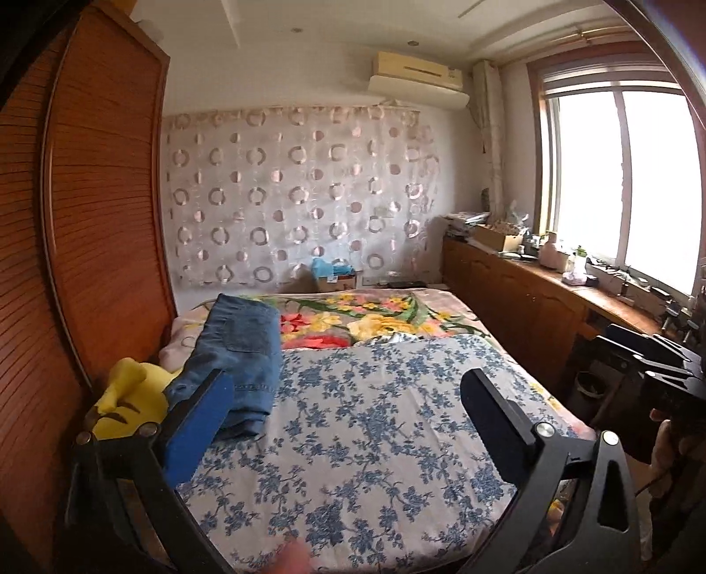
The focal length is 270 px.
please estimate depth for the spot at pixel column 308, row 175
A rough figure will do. 189 cm
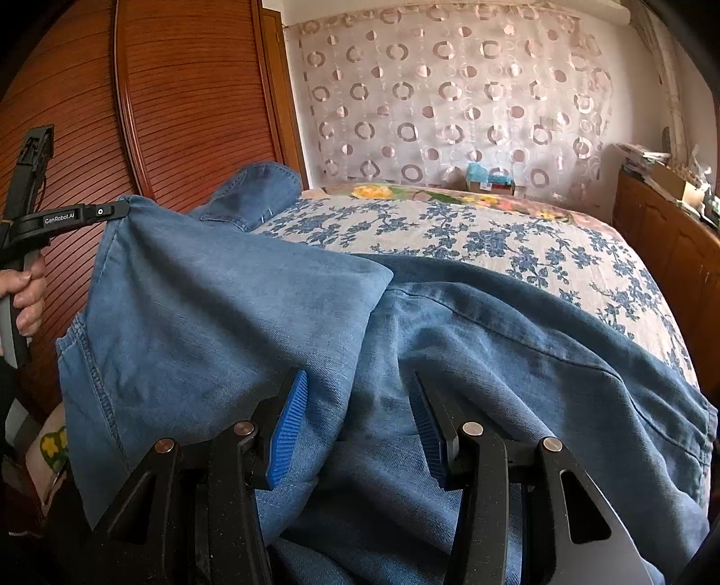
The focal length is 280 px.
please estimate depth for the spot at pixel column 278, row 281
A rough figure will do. 17 cm
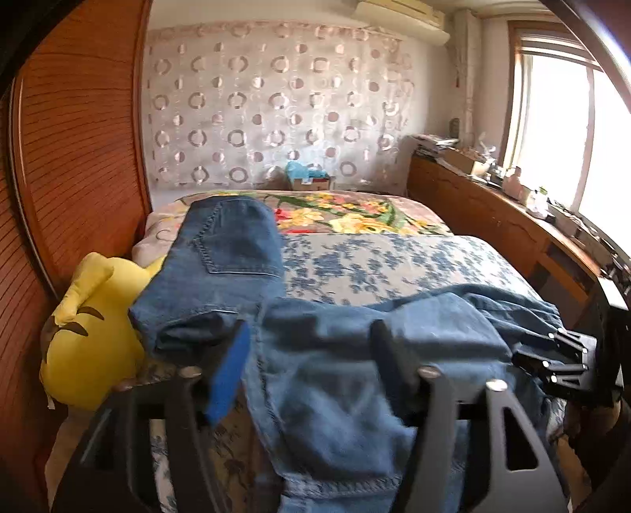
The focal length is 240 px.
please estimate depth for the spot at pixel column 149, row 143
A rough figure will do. 145 cm
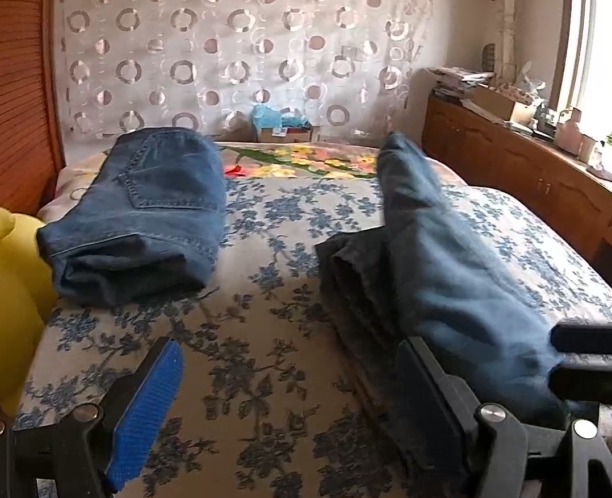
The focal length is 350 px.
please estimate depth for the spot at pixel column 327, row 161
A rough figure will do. 132 cm
